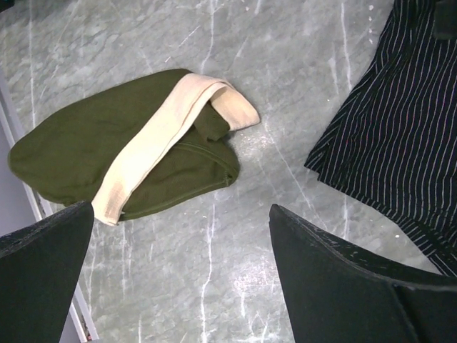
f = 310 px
The striped cloth at pixel (402,153), relative to the gripper: left side or right side? Answer: right
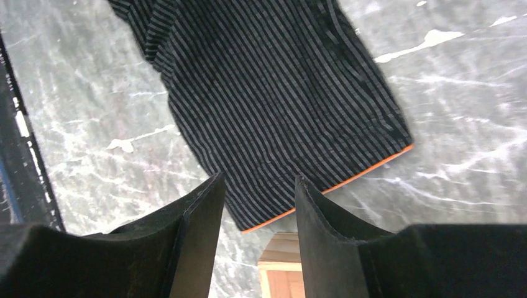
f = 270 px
The striped cloth at pixel (286,112), relative to the gripper: left side or right side? Answer: right
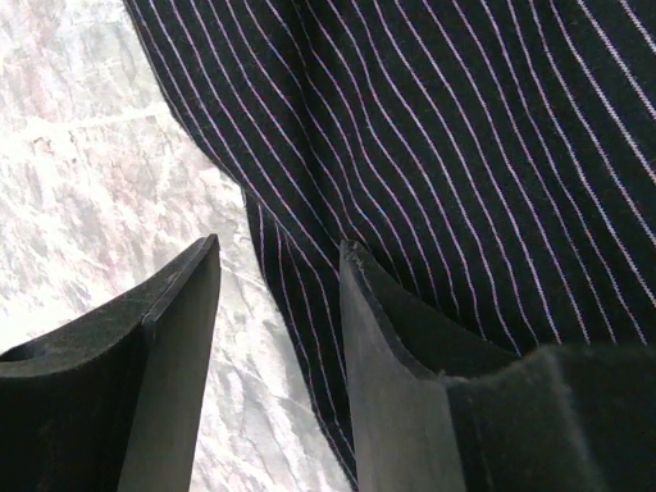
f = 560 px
The striped cloth at pixel (493,69), relative to the gripper: left side or right side? Answer: right
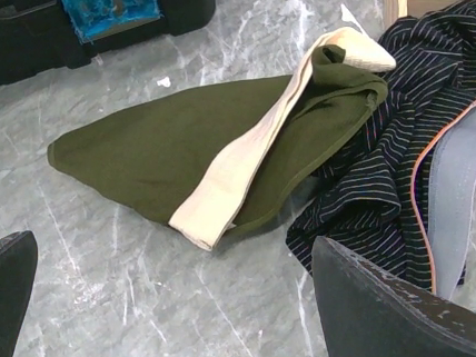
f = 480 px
The striped cloth at pixel (450,47), relative to the gripper: left side or right side? Answer: right
